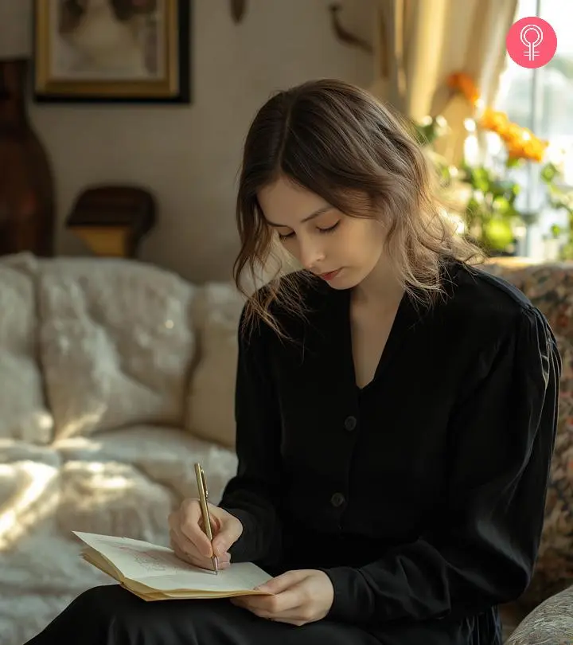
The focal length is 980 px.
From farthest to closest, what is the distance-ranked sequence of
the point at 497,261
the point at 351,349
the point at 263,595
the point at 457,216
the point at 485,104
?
the point at 485,104, the point at 497,261, the point at 457,216, the point at 351,349, the point at 263,595

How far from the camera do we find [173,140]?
3.28 metres

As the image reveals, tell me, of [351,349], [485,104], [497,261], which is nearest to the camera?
[351,349]

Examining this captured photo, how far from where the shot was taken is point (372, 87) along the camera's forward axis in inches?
118

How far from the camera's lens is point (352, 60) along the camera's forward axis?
10.2ft

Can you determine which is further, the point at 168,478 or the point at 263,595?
the point at 168,478

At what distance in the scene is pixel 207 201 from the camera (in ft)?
10.8

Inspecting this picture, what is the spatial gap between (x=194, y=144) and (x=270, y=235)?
1.93m

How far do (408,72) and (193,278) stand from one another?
3.37 ft

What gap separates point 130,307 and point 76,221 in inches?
20.1

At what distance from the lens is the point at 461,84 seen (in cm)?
276

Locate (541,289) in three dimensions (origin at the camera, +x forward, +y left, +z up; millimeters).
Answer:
(1854, -482, 62)

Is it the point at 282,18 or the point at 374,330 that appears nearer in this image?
the point at 374,330

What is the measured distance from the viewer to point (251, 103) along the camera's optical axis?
3205 mm

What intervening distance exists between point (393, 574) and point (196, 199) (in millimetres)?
2228

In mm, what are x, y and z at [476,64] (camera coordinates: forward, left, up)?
(2773, -537, 728)

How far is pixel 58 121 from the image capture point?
11.0 ft

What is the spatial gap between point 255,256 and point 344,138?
0.26m

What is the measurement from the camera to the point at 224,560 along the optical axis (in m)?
1.26

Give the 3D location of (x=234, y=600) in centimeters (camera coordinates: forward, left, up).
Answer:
(120, 6, -34)

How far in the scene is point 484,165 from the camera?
2801mm

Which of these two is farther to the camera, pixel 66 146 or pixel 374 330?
pixel 66 146

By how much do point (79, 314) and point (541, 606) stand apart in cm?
176
